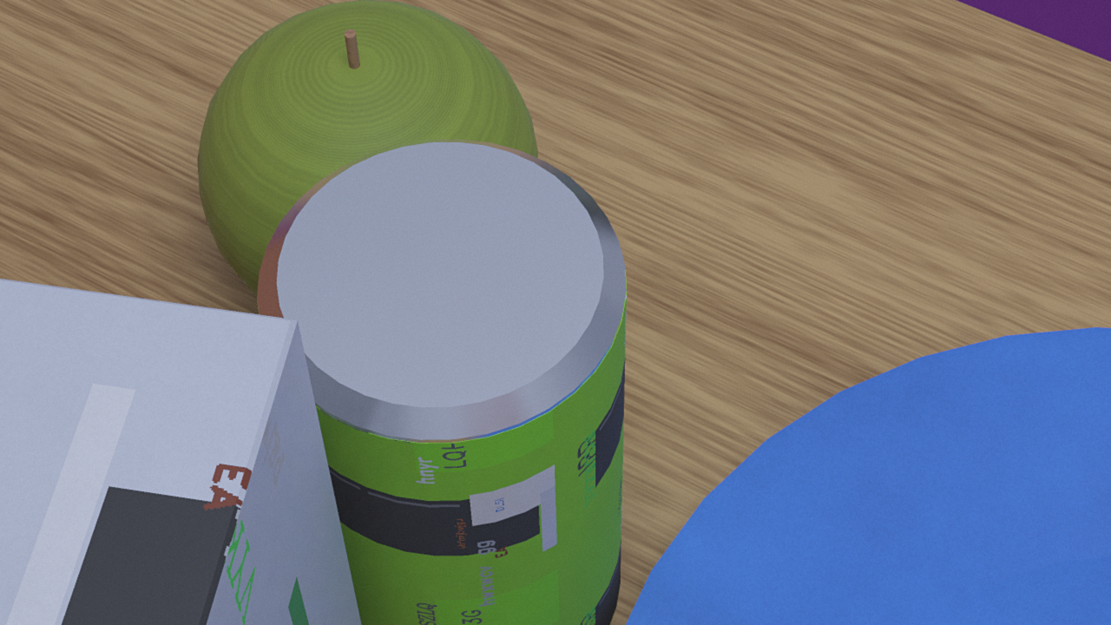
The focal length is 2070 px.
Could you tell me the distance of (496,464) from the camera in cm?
36.1

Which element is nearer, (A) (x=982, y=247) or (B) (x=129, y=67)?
(A) (x=982, y=247)

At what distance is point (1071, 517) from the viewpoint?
0.47m

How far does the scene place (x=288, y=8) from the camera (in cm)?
56.9

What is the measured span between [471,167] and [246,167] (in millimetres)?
95

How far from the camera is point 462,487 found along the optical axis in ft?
1.20

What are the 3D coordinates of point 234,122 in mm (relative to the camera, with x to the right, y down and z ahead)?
(-72, -42, 462)

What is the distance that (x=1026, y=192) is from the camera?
528mm

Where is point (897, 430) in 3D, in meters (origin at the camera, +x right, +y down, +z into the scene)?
(0.078, 0.027, 0.470)

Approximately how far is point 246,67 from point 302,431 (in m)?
0.16

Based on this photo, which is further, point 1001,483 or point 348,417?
point 1001,483

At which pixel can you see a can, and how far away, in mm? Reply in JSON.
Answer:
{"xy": [463, 380], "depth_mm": 353}

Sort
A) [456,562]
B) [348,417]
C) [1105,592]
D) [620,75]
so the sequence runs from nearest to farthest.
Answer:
[348,417]
[456,562]
[1105,592]
[620,75]

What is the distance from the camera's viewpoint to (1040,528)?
0.47 metres

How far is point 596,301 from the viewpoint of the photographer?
0.36 m

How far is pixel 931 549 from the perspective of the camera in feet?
1.51

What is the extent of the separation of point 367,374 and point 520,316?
29mm

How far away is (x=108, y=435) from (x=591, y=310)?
95 millimetres
